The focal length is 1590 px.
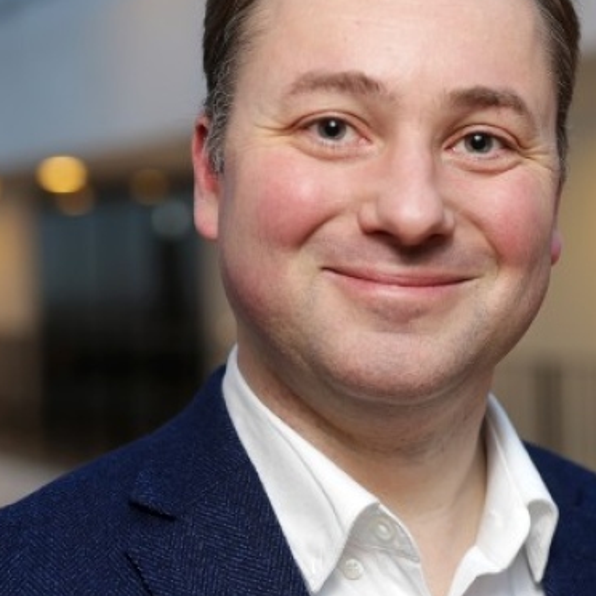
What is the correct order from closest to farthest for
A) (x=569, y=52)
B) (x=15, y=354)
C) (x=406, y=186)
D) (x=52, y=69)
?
(x=406, y=186), (x=569, y=52), (x=52, y=69), (x=15, y=354)

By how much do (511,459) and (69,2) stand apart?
12681mm

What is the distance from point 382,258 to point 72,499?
0.41m

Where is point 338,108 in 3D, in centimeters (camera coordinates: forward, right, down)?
(152, 4, -18)

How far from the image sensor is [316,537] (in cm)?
160

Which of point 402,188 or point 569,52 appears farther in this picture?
point 569,52

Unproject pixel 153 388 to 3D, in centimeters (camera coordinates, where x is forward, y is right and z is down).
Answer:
(1634, -149, 93)

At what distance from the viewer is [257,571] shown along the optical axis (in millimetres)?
1564

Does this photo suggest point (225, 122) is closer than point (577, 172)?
Yes

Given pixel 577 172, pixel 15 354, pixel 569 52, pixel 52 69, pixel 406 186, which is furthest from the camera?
pixel 15 354

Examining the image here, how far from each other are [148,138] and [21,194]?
7743mm

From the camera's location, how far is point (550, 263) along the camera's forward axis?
5.43 feet

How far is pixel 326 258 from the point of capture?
1.52 metres

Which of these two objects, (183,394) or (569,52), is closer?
(569,52)

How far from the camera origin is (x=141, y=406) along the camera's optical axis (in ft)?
48.5

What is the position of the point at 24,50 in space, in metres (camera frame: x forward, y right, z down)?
(14.58, -2.46, -2.23)

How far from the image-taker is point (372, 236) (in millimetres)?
1510

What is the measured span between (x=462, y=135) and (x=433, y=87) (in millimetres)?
69

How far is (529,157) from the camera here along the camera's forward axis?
159 centimetres

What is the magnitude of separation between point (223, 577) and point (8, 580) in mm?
207

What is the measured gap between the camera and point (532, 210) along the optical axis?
158cm

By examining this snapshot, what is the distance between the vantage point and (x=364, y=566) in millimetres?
1614

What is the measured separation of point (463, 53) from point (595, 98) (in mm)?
9259
